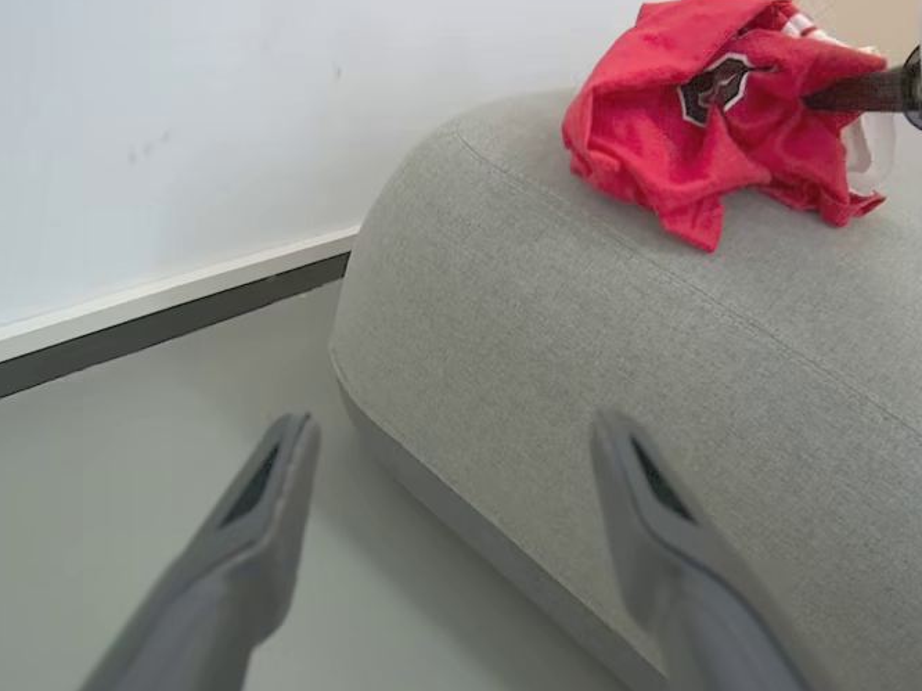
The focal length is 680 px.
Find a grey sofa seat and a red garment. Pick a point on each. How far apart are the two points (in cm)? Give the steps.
Grey sofa seat: at (896, 381), depth ≈ 34.6 cm
Red garment: at (692, 125), depth ≈ 39.9 cm
Offset across the image ≈ 17.6 cm
Depth offset = 39.9 - 34.6 = 5.3 cm
Distance = √(offset across the image² + depth offset²) = √(17.6² + 5.3²) = 18.4 cm
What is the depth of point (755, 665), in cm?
6.7
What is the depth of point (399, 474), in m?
0.564
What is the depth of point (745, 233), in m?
0.398
